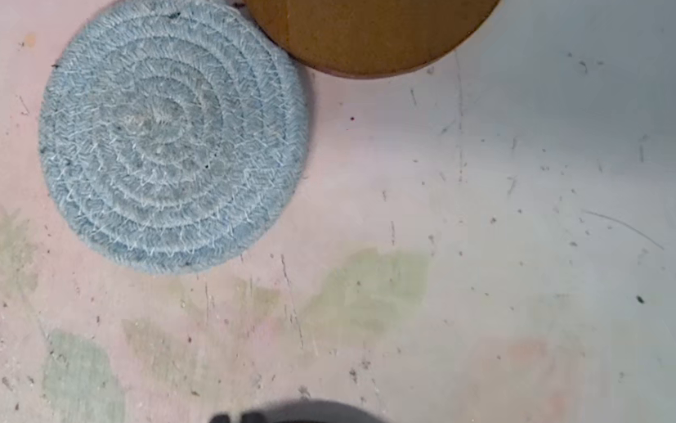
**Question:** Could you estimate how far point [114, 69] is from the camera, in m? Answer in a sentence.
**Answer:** From the viewpoint of this photo, point [114, 69] is 0.208 m away.

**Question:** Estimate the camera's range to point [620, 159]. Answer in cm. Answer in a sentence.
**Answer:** The z-distance from the camera to point [620, 159] is 22.3 cm.

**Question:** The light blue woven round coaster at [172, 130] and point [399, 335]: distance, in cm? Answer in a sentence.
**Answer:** The vector from the light blue woven round coaster at [172, 130] to point [399, 335] has a length of 11.2 cm.

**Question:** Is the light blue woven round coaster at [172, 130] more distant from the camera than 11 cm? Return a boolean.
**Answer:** True

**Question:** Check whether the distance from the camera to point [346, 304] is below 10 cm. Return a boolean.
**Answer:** False

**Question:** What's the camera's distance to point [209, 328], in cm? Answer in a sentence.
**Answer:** Point [209, 328] lies at roughly 21.8 cm from the camera.

